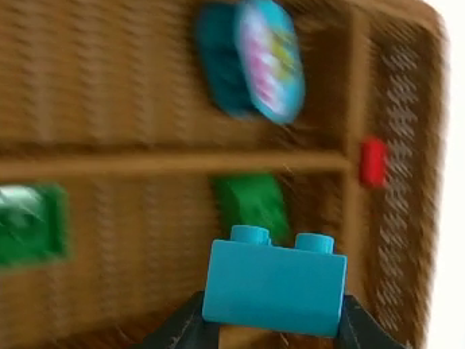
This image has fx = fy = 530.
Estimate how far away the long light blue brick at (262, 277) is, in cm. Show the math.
Actual size ≈ 3.2 cm
Endpoints: (208, 271), (344, 288)
Size in pixels = √((344 - 208)² + (288 - 271)²) = 137 px
Distance from the camera = focal length × actual size / size in pixels = 530 × 3.2 / 137 = 12.4 cm
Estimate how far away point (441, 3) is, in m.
0.504
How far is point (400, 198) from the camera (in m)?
0.427
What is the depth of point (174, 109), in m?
0.275
